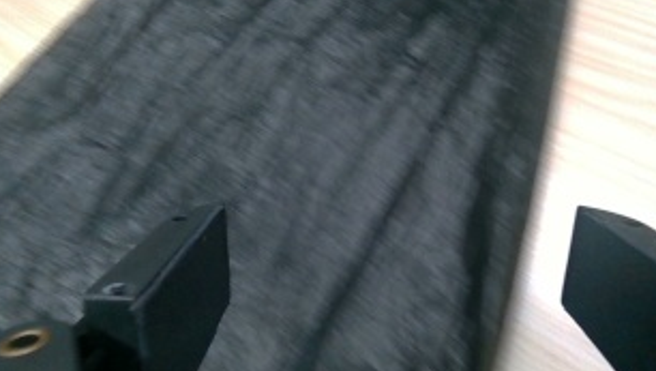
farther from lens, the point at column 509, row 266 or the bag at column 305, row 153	bag at column 305, row 153
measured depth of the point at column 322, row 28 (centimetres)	22.0
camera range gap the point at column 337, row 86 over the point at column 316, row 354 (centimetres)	5.3
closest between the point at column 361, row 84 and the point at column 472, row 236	point at column 472, row 236
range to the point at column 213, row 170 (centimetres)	18.6
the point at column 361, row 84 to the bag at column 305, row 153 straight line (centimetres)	4.1
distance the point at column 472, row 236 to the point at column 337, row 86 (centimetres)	8.6
